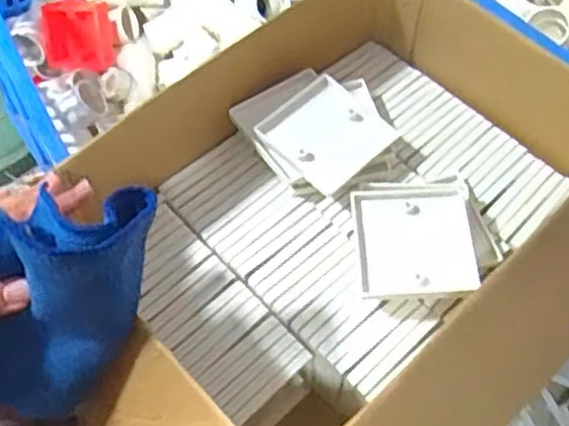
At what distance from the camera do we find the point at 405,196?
54.1 centimetres

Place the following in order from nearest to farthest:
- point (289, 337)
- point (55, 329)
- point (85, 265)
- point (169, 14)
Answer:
point (85, 265), point (55, 329), point (289, 337), point (169, 14)

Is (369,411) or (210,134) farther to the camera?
(210,134)

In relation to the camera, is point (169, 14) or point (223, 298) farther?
point (169, 14)

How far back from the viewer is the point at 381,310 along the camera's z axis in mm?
524

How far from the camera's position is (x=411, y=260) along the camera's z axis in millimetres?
509

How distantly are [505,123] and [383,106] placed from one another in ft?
0.357

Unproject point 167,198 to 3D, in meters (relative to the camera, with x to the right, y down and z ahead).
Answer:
(-0.094, -0.011, 0.574)

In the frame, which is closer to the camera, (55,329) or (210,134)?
(55,329)

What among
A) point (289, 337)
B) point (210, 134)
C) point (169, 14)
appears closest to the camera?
point (289, 337)

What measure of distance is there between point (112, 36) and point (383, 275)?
689 millimetres

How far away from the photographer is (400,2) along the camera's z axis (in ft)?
1.940

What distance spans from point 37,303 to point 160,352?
75 millimetres

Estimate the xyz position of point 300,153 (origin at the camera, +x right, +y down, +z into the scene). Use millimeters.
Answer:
(12, -47, 557)

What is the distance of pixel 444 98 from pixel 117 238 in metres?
0.355

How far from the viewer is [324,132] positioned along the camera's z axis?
22.39 inches

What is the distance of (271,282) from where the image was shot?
540 millimetres

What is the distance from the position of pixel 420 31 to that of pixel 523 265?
25.4 centimetres

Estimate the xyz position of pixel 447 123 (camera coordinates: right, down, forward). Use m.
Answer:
(0.141, -0.078, 0.612)

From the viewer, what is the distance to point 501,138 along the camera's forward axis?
1.980 feet

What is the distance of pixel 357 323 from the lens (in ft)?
1.711

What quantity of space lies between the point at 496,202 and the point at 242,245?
206 mm

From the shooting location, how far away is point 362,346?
0.516m
